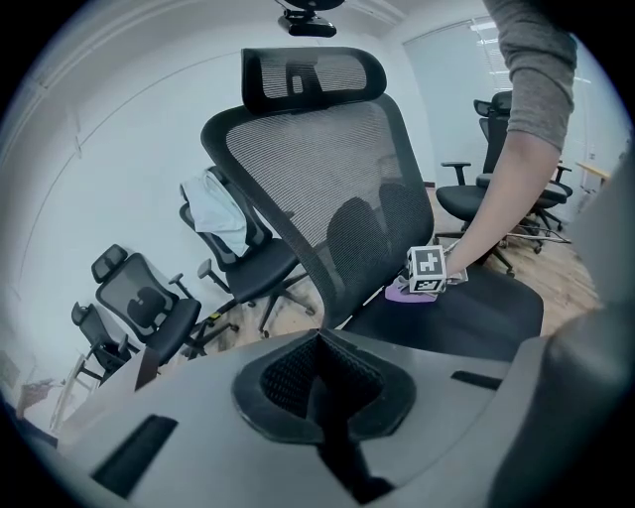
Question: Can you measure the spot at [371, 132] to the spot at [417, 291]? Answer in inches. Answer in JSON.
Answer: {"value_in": 15.7}

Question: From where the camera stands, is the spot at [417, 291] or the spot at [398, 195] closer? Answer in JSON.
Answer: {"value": "spot at [417, 291]"}

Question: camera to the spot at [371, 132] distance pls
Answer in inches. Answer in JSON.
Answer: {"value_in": 11.9}

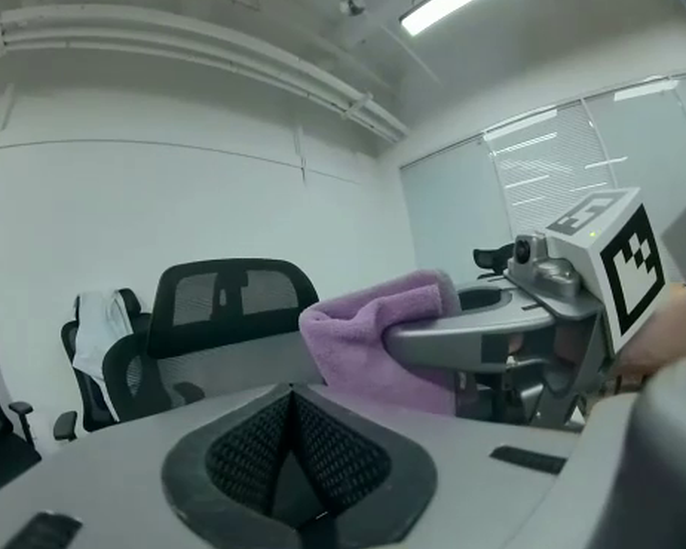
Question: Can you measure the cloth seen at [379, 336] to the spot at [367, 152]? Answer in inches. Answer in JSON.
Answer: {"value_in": 126.0}

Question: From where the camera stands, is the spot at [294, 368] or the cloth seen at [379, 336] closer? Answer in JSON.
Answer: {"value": "cloth seen at [379, 336]"}

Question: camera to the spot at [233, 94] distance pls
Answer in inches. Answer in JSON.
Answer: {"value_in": 60.9}

